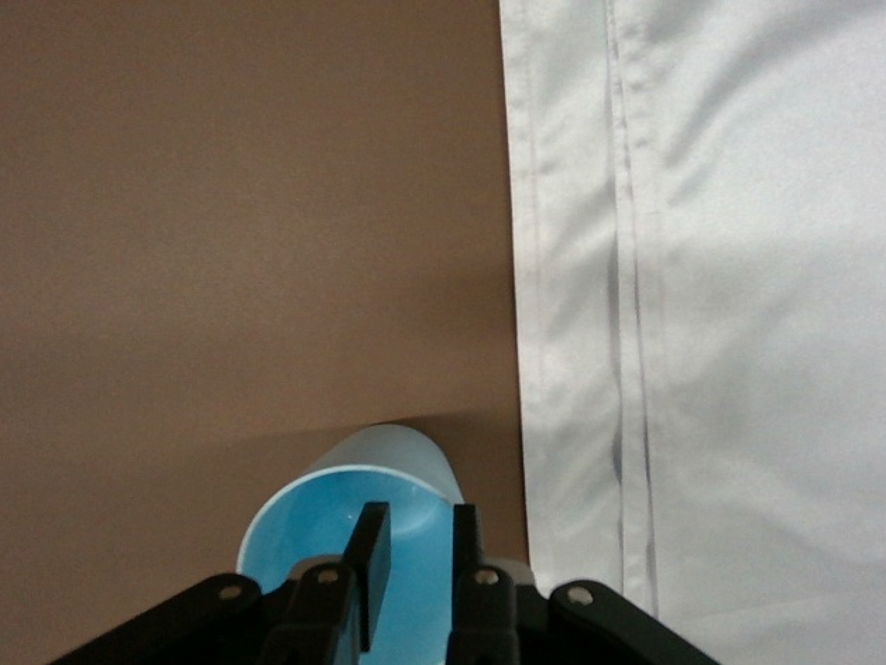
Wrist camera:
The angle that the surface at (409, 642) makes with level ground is 87 degrees.
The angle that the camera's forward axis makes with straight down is 6 degrees.
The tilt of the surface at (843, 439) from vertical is 90 degrees.
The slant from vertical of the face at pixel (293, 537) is 3 degrees.
